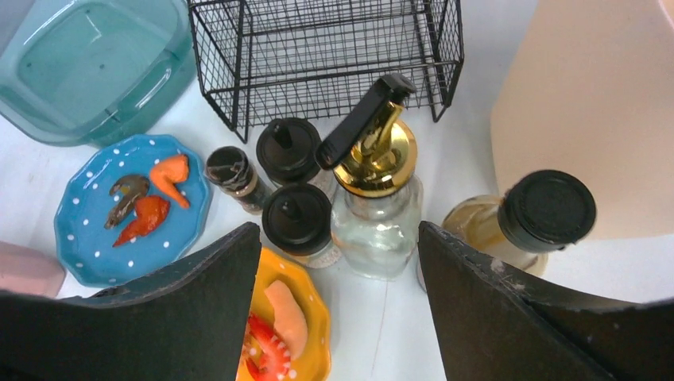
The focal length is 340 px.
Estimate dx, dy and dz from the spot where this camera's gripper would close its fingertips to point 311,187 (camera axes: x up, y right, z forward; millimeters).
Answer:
(21, -24, 147)

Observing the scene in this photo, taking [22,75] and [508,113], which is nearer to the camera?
[508,113]

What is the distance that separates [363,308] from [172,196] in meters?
0.261

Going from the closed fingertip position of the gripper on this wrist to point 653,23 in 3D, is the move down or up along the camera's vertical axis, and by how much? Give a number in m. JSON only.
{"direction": "up", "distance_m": 0.088}

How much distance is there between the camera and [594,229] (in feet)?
1.027

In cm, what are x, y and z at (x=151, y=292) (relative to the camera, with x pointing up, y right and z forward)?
(-2.2, -4.1, 7.4)

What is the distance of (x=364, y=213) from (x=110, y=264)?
1.242ft

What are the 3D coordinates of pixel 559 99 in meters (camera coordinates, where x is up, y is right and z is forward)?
(0.064, 0.151, 0.233)

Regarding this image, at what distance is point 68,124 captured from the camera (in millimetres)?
489

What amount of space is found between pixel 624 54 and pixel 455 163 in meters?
0.244

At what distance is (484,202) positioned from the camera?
0.206 m

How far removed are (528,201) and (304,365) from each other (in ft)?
0.944

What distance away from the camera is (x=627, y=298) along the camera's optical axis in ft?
1.107

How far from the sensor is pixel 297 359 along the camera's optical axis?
13.41 inches

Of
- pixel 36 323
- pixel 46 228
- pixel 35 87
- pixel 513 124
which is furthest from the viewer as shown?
pixel 35 87

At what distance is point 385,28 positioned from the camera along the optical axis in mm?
487

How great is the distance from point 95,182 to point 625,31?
1.770 feet

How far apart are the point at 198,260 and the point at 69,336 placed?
0.049m

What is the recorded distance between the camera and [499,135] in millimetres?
365

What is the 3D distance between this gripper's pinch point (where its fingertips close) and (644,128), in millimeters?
159

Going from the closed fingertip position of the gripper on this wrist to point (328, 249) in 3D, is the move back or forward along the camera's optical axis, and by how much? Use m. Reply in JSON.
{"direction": "forward", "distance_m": 0.166}

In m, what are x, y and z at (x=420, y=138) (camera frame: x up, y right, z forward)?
(0.066, 0.100, 0.422)

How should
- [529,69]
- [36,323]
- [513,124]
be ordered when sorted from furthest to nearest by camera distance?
[513,124]
[529,69]
[36,323]

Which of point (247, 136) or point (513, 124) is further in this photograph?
point (247, 136)

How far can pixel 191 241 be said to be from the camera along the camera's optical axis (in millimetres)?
394

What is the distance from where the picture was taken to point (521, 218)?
135 mm
